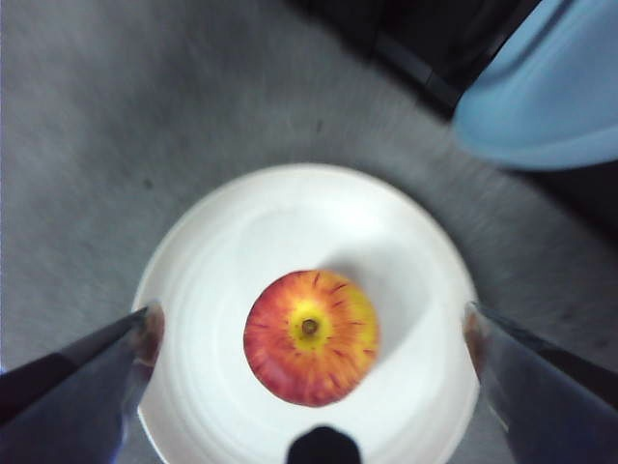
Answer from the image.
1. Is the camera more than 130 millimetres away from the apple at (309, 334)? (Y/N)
Y.
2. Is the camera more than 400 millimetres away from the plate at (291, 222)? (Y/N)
N.
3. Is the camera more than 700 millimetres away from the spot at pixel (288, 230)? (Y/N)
N.
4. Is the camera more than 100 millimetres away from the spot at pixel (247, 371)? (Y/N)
Y.
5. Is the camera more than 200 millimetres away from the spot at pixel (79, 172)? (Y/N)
Y.
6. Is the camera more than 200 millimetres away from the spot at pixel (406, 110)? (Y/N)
Y.
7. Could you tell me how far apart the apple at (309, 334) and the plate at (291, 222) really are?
94 millimetres.
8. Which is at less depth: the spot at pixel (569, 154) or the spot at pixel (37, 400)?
The spot at pixel (37, 400).
